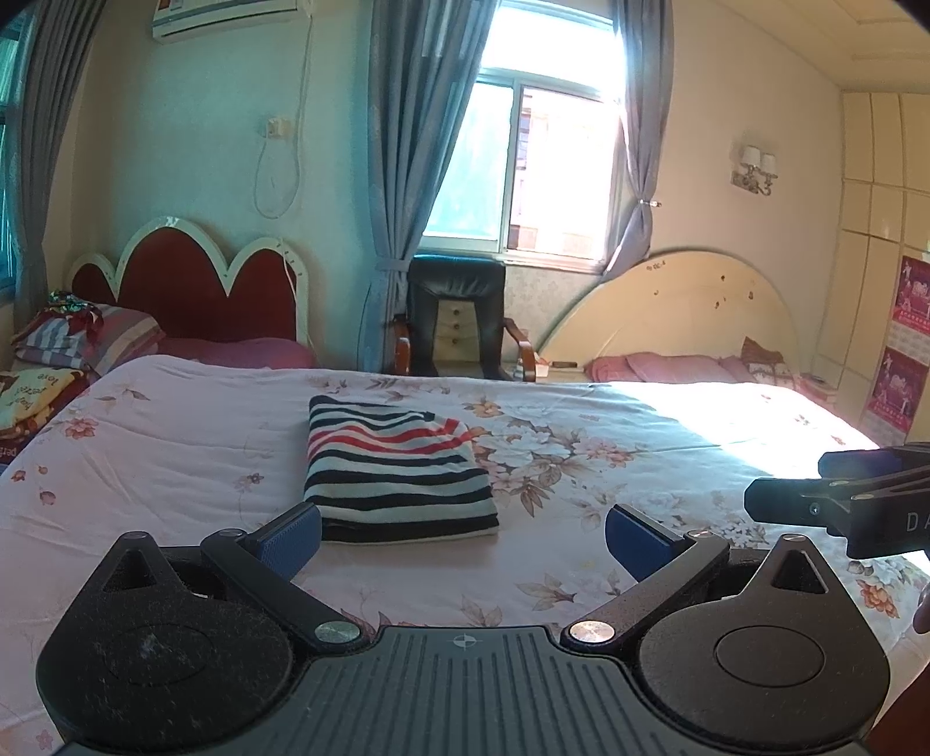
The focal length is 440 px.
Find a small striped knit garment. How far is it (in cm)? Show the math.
Location: (389, 473)
Edge pixels: (308, 467), (488, 477)
Size in pixels = √((488 - 308)² + (477 - 467)²) = 180 px
Actual size ≈ 21.0 cm
Distance from the camera = focal length × actual size / size in pixels = 440 × 21.0 / 180 = 51.3 cm
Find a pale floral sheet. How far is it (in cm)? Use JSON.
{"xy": [175, 450], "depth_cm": 54.0}
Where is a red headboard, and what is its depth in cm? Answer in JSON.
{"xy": [172, 274], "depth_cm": 171.2}
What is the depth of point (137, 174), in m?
1.54
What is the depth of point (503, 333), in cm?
202.9
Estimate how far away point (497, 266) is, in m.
1.94
